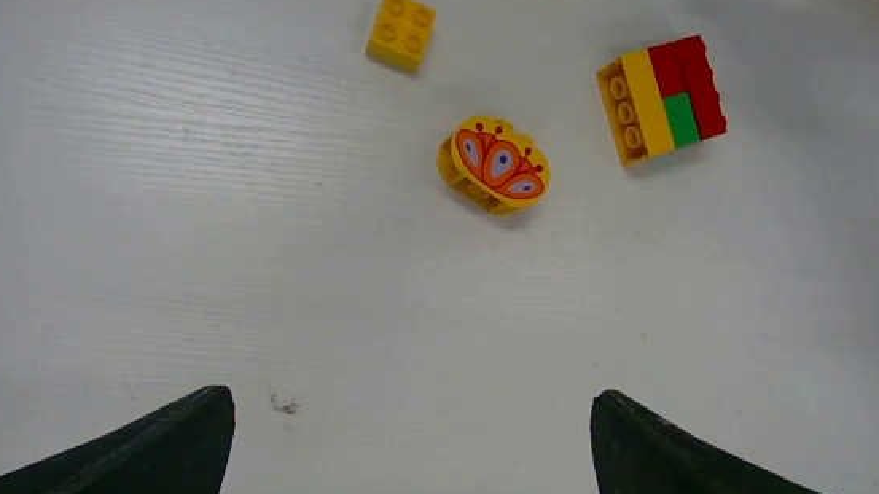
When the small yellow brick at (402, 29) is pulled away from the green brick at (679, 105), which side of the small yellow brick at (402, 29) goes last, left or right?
Right.
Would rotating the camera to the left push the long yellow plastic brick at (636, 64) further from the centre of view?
Yes.
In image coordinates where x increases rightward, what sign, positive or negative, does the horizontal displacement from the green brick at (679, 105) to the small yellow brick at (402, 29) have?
Negative.
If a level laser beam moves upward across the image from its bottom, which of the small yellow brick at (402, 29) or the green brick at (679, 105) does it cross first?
The green brick.
